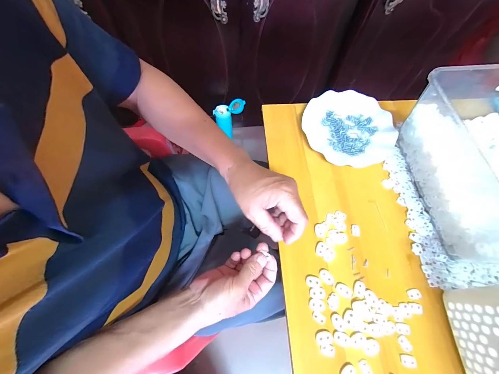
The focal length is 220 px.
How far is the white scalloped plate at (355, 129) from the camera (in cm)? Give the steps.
Edge pixels: (302, 131), (397, 131)
Actual size ≈ 19.8 cm
Size in pixels = 397 - 302 = 95 px
Distance from the camera = focal length × actual size / size in pixels = 220 × 19.8 / 95 = 45.9 cm
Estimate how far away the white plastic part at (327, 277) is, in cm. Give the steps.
Edge pixels: (320, 270), (333, 285)
Actual size ≈ 3.1 cm
Size in pixels = √((333 - 320)² + (285 - 270)²) = 20 px
Distance from the camera = focal length × actual size / size in pixels = 220 × 3.1 / 20 = 34.1 cm
